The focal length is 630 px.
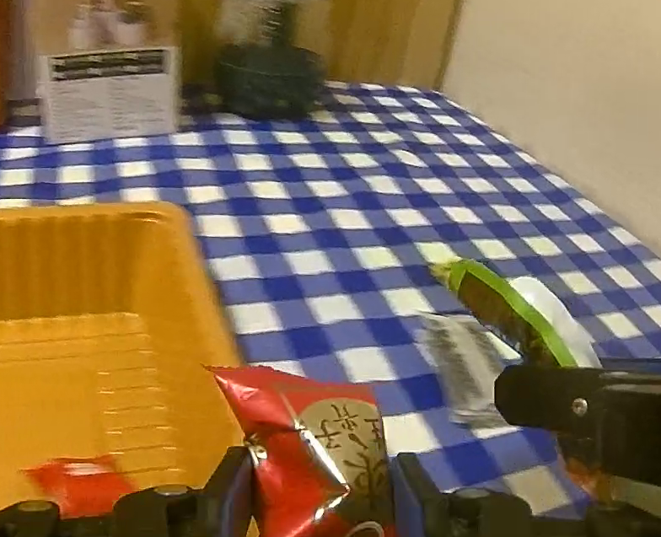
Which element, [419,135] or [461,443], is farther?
[419,135]

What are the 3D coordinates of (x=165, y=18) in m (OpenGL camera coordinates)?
(-0.152, 0.236, -0.542)

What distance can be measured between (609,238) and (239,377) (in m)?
0.518

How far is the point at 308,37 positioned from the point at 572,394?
0.563 meters

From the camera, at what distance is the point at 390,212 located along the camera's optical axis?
545mm

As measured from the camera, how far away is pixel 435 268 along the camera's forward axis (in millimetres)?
478

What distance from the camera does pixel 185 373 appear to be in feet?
0.997

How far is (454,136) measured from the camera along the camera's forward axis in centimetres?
72.3

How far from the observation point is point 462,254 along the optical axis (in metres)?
0.504

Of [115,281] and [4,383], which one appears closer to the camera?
[4,383]

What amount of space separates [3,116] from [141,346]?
1.214 ft

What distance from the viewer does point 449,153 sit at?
2.220 ft

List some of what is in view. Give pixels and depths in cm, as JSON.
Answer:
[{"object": "orange tray", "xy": [3, 249], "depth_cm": 34.2}, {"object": "blue-and-white checked worktop", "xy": [341, 199], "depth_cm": 55.0}, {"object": "red foil snack packet", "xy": [316, 478], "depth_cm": 13.6}, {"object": "dark lidded jar", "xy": [271, 40], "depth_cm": 62.9}, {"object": "white box", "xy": [110, 40], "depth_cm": 53.5}]

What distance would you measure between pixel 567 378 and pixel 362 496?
6.5 cm

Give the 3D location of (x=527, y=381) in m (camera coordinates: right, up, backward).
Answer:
(0.058, -0.033, -0.177)

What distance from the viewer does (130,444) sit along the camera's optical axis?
11.79 inches

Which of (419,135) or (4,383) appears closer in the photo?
(4,383)

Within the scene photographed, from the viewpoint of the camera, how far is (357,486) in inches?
5.30
